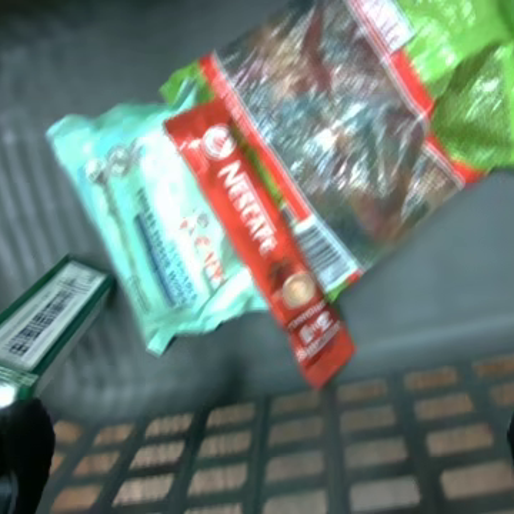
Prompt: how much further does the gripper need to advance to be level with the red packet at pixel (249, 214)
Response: Around 0.140 m forward.

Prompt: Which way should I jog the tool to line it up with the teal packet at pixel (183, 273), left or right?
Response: It's left for the teal packet at pixel (183, 273).

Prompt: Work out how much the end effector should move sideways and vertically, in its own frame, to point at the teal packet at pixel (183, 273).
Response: The sideways and vertical offset from the gripper's axis to the teal packet at pixel (183, 273) is 0.050 m left and 0.036 m down.

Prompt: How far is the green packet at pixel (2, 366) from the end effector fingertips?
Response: 0.137 m, roughly.

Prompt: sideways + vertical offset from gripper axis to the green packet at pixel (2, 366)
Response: The gripper should go 0.109 m left and 0.044 m down.

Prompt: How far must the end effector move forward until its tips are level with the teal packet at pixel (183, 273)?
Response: Approximately 0.133 m.

